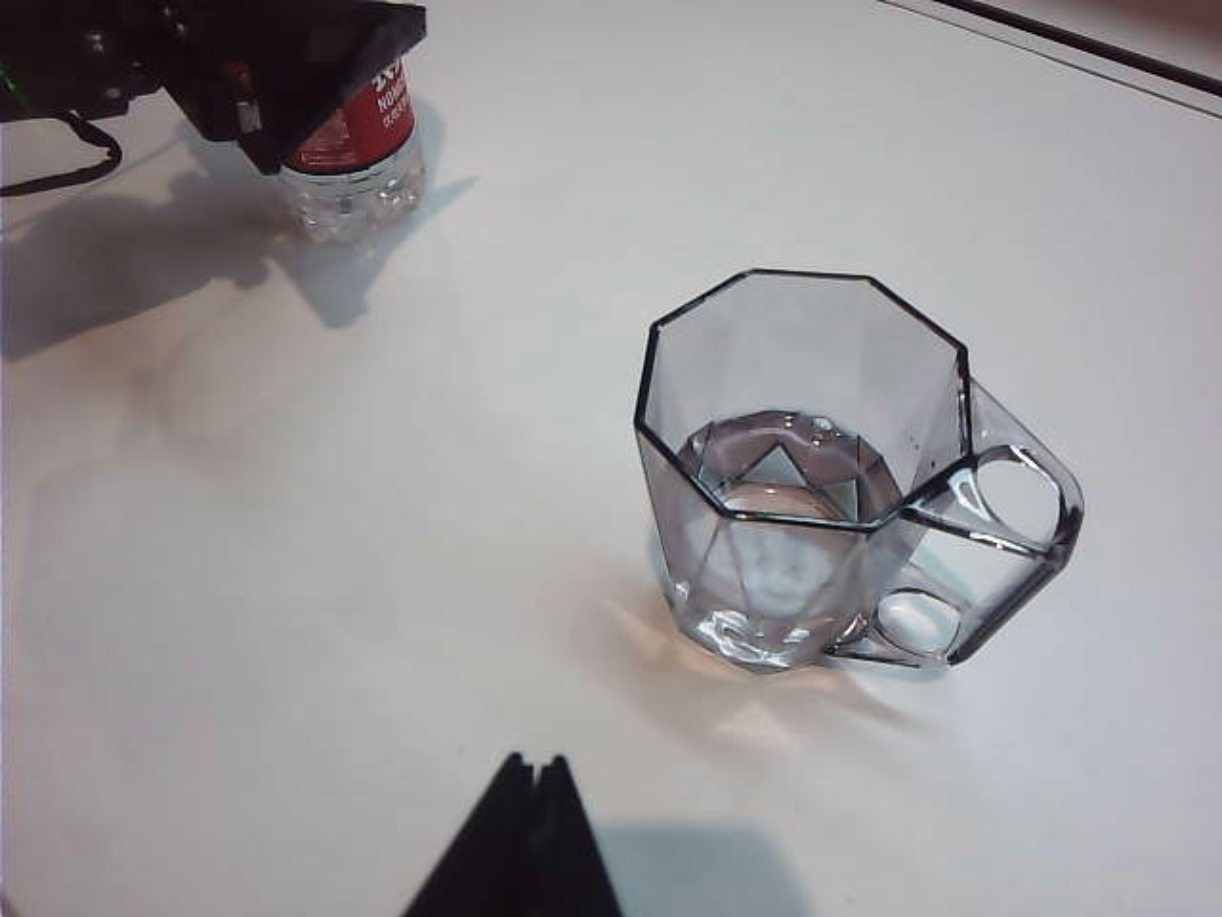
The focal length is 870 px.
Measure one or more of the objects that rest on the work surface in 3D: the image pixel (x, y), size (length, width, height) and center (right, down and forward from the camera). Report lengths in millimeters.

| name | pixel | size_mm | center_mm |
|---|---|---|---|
| clear glass mug | [827, 470] | [140, 78, 103] | [79, 11, 245] |

